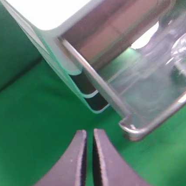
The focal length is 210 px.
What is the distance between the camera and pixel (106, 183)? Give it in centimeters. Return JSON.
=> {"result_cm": 7}
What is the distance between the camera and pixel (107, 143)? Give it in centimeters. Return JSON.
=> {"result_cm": 10}
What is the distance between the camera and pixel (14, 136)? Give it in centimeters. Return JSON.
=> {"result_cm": 52}
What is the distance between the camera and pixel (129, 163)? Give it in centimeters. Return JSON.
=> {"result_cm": 44}
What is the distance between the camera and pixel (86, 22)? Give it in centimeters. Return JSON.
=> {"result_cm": 30}
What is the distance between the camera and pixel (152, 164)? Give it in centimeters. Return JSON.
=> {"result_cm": 43}
